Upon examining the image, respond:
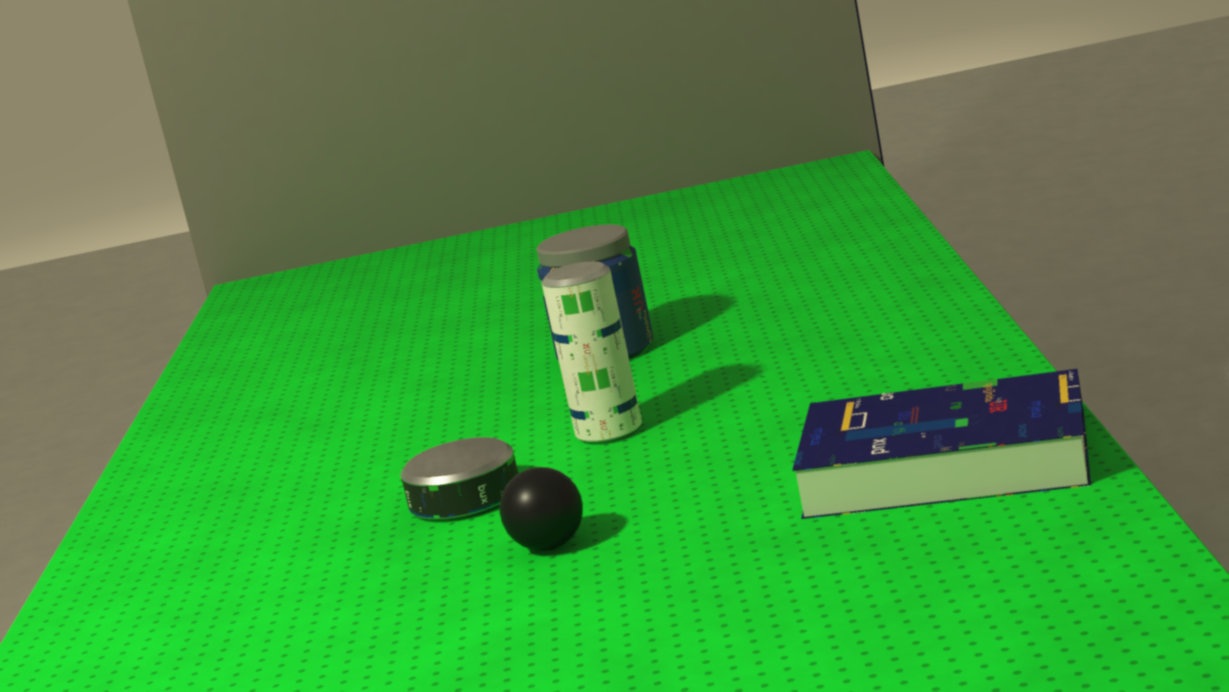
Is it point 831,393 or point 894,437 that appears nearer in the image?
point 894,437

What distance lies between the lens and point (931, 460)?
1.324 metres

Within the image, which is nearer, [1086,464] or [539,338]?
[1086,464]

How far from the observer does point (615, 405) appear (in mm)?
1564

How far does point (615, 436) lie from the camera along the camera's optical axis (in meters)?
1.570

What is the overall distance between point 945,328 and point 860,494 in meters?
0.372

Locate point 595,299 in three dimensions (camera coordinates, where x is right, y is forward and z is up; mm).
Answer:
(-14, 1541, 35)

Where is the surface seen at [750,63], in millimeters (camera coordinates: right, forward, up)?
(155, 2342, 324)

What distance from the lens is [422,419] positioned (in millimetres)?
1730

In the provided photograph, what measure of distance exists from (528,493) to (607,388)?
0.702ft

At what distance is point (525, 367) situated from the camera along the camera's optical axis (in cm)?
181.4

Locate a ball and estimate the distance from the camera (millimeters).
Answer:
(541,508), 1358 millimeters

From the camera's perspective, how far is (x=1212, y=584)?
1.141 metres

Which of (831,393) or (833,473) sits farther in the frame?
(831,393)

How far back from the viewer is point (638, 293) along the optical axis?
5.810 ft

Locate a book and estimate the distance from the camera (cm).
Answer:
[943,444], 133.0 cm

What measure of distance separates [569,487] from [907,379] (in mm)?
334

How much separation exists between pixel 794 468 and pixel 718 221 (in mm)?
872

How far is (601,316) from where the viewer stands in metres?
1.546
